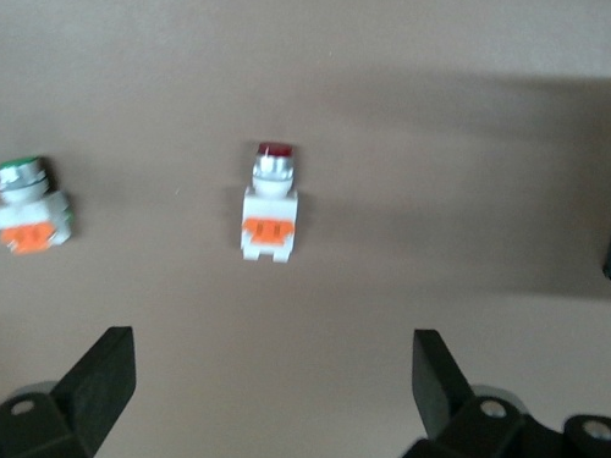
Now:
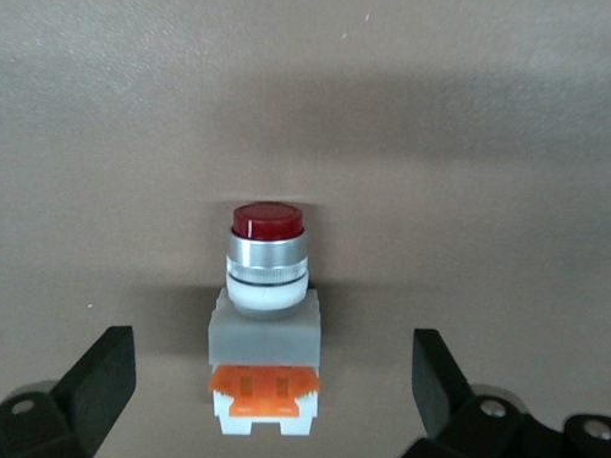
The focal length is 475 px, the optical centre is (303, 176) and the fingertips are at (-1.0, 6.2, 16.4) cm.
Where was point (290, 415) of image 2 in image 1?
[279, 247]
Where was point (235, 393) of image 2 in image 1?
[253, 232]
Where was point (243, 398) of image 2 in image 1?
[257, 235]
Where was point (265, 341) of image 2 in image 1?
[270, 207]
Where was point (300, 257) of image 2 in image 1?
[289, 168]
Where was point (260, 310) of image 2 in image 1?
[268, 192]
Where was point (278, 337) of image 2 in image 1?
[276, 206]
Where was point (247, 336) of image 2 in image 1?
[261, 204]
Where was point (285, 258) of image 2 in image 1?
[282, 168]
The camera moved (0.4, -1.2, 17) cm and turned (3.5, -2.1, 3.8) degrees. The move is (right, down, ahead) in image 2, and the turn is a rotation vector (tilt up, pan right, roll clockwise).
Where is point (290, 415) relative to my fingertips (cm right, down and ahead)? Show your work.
Same point in image 1: (279, 247)
Lens distortion: small
Without the rotation = (279, 247) rotated by (-3.5, 2.1, -3.8) degrees = (302, 278)
Shift in y = 278 - 415 = -137 px
Pixels from centre = 278 - 176 = 102 px
Depth = (focal length * move down - pixels from centre * move ahead) / shift = (475 * (-1.2) - 102 * 17) / (-137) = (-570 - 1734) / (-137) = -2304 / (-137) = 16.8 cm
Right of the camera = (x - centre x) * depth / focal length = (290 - 303) * 16.8 / 475 = -0.5 cm
Down from the camera = (y - centre y) * depth / focal length = (415 - 176) * 16.8 / 475 = 8.5 cm
From the fingertips = (right, down, depth) - fingertips = (-0.5, 8.5, 16.8) - (-1.0, 6.2, 16.4) = (0.5, 2.3, 0.4) cm
Between the fingers? no
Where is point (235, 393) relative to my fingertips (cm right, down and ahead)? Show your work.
Same point in image 1: (253, 232)
Lens distortion: small
Without the rotation = (253, 232) rotated by (-3.5, 2.1, -3.8) degrees = (275, 264)
Shift in y = 264 - 393 = -129 px
Pixels from centre = 264 - 176 = 88 px
Depth = (focal length * move down - pixels from centre * move ahead) / shift = (475 * (-1.2) - 88 * 17) / (-129) = (-570 - 1496) / (-129) = -2066 / (-129) = 16.0 cm
Right of the camera = (x - centre x) * depth / focal length = (235 - 303) * 16.0 / 475 = -2.3 cm
Down from the camera = (y - centre y) * depth / focal length = (393 - 176) * 16.0 / 475 = 7.3 cm
From the fingertips = (right, down, depth) - fingertips = (-2.3, 7.3, 16.0) - (-1.0, 6.2, 16.4) = (-1.3, 1.1, -0.4) cm
Between the fingers? maybe
